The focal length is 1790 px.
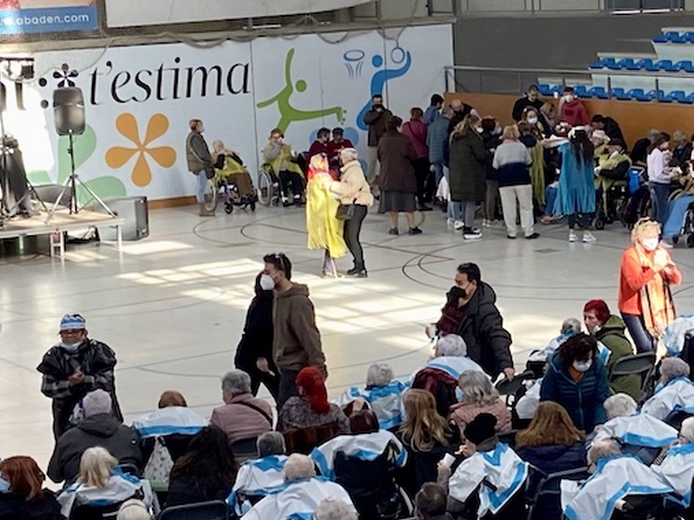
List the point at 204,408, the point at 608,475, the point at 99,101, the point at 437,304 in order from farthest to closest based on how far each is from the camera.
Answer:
the point at 99,101 → the point at 437,304 → the point at 204,408 → the point at 608,475

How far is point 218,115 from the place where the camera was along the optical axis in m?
26.8

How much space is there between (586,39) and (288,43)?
15.0ft

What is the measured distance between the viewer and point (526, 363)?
519 inches

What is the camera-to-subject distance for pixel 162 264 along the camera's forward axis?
21070 mm

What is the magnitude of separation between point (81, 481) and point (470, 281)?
393cm

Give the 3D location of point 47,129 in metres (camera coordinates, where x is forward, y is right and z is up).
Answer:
(25.51, -4.16, 1.83)

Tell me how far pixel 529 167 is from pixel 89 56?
7.72m

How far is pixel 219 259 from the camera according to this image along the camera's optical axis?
70.0 feet

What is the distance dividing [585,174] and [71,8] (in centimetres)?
883

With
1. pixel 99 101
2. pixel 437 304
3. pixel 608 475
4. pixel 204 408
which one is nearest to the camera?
pixel 608 475

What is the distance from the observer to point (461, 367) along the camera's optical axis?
1084 centimetres

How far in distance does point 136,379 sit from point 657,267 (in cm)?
448

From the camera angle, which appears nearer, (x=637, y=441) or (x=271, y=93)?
(x=637, y=441)

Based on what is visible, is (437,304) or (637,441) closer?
(637,441)

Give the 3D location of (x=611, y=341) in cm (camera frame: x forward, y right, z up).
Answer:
(1176, 174, -54)

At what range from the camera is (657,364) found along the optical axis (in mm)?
11342

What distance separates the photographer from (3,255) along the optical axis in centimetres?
2210

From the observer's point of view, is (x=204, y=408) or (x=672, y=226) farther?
(x=672, y=226)

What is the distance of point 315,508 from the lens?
333 inches

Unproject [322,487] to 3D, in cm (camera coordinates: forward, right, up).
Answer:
(857, -11, -108)

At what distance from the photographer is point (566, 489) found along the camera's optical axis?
8.51 meters

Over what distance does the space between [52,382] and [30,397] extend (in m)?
3.04
